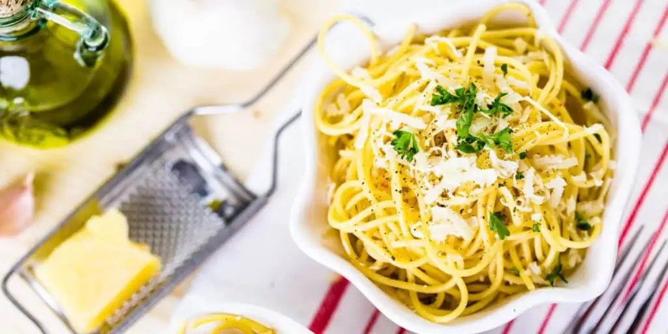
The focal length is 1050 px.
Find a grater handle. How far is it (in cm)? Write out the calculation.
Position in the image: (267, 86)
Edges: (195, 114), (367, 17)
Size in the image = sqrt((367 - 195)**2 + (114 - 17)**2) = 197 px
Real size ~ 10.0 cm
Depth = focal length * real size / size in the image = 1050 * 10.0 / 197 = 53.3 cm
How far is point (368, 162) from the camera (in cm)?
44.7
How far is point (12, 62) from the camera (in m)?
0.490
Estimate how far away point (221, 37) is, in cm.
52.6
